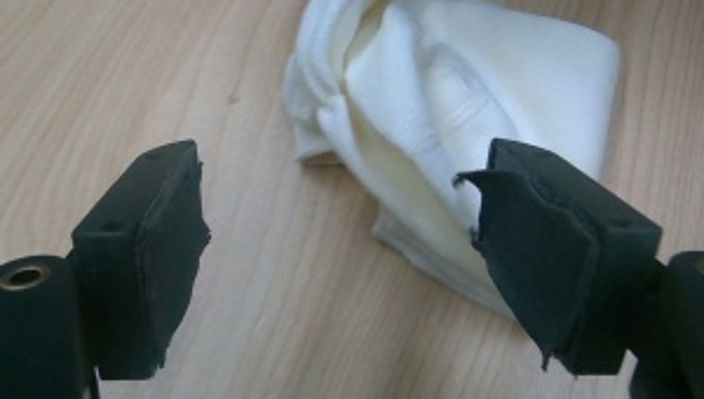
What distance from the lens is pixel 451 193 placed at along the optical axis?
0.104 m

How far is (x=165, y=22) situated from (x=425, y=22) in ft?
0.390

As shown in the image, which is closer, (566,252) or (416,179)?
(566,252)

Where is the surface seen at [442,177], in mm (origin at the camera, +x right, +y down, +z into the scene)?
(18, -4, 103)

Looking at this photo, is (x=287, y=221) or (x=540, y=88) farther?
(x=287, y=221)

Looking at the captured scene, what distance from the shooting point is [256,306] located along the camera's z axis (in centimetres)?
14.0

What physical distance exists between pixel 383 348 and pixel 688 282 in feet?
0.255

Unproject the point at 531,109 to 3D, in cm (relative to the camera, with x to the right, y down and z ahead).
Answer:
(4.0, -2.0, 11.6)

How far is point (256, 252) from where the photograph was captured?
0.484 feet

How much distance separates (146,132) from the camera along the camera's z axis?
0.552ft

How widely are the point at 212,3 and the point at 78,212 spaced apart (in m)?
0.095

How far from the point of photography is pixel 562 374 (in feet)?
0.425

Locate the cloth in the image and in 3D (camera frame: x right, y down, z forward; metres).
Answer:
(447,85), at (0.019, -0.023, 0.106)

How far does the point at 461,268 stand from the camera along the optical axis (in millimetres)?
132

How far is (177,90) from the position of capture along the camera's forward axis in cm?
17.6

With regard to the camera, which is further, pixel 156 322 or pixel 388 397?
pixel 388 397

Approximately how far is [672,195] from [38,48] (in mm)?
223

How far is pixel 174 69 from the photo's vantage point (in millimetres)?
180
